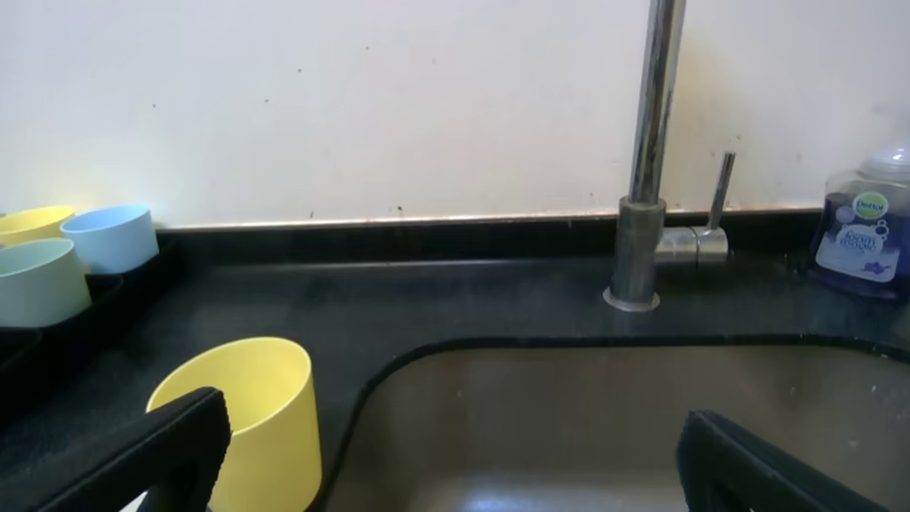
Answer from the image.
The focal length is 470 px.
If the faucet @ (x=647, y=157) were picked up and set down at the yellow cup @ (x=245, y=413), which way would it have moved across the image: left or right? left
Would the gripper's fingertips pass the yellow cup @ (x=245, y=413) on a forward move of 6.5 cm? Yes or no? no
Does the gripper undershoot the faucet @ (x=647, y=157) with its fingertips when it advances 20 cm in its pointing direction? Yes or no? yes
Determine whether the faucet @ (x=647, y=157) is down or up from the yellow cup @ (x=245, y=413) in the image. up
